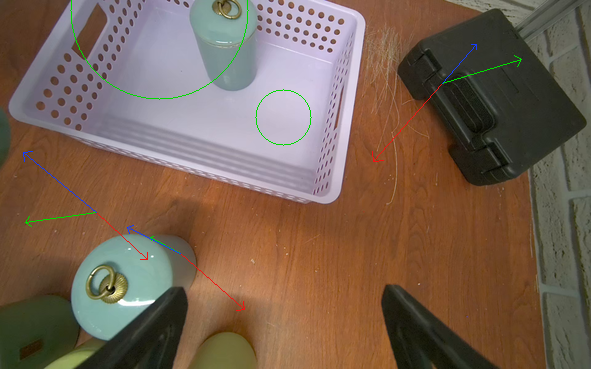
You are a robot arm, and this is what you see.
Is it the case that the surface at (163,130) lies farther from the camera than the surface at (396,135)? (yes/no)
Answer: no
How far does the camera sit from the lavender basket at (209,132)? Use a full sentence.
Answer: The lavender basket at (209,132) sits 30.1 cm from the camera.
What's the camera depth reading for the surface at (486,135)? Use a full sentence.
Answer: Seen from the camera, the surface at (486,135) lies at a depth of 28.8 cm.
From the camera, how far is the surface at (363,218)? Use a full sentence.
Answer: The depth of the surface at (363,218) is 30.5 cm.
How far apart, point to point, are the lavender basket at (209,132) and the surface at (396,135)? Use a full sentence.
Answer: The surface at (396,135) lies at a distance from the lavender basket at (209,132) of about 29.6 cm.
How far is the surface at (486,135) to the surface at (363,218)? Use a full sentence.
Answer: The surface at (363,218) lies at a distance from the surface at (486,135) of about 19.9 cm.
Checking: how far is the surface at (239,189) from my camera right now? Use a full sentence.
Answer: From where the picture was taken, the surface at (239,189) is about 29.1 cm away.
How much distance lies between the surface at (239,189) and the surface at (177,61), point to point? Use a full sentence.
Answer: The estimated distance from the surface at (177,61) to the surface at (239,189) is 21.1 cm.
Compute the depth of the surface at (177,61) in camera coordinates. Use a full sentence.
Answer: In camera coordinates, the surface at (177,61) has a depth of 31.7 cm.
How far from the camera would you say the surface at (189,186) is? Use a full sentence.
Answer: The range from the camera to the surface at (189,186) is 28.3 cm.
